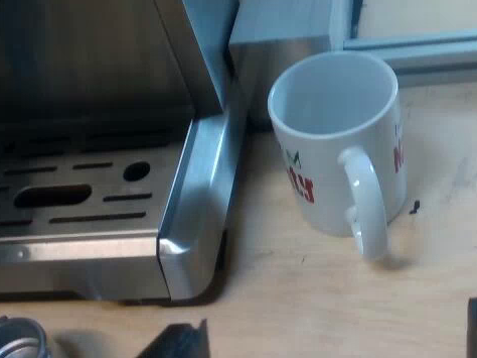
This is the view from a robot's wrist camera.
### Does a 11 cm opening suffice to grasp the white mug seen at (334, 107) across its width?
Yes.

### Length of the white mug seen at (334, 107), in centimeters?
Estimated 12.1 cm.

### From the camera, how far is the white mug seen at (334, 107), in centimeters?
Around 42.0 cm.

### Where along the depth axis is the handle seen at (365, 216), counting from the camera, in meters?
The camera is 0.352 m from the handle seen at (365, 216).

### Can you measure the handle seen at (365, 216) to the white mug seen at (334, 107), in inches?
approx 4.0 in

